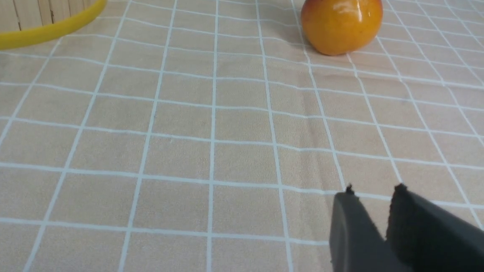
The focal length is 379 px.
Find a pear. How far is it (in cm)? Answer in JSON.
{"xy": [341, 12], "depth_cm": 36.8}
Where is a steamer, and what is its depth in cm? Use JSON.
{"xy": [24, 17], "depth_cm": 32.6}
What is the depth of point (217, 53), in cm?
37.9
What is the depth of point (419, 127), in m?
0.338
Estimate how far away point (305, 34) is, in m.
0.410
